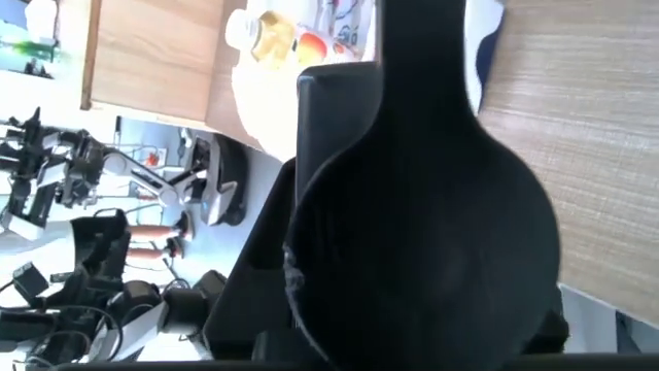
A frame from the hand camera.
farther one between the spot at x=244, y=102 and the spot at x=87, y=164 = spot at x=87, y=164
lens-to-spot at x=153, y=246 distance (feet) = 9.0
the spot at x=271, y=165 z-depth (feet) = 6.3
less depth (the spot at x=566, y=152 vs the spot at x=176, y=150) = spot at x=566, y=152
